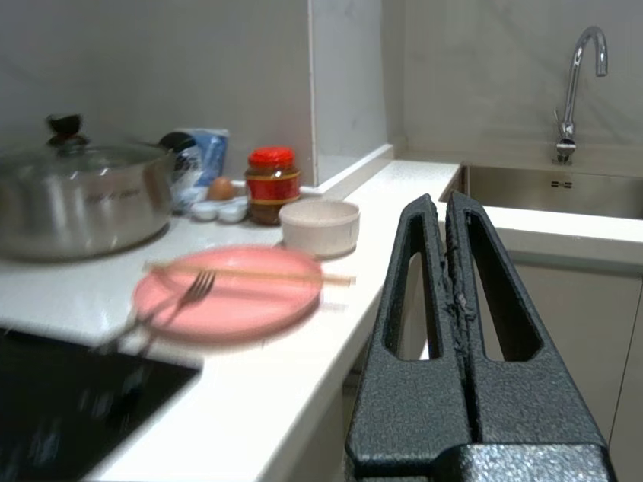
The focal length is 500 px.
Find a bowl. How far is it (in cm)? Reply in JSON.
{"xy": [319, 228], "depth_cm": 67.1}
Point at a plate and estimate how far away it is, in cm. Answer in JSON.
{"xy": [228, 291], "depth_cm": 57.6}
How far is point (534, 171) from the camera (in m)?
1.27
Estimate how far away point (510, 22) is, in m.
1.27
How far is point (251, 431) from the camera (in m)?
0.37
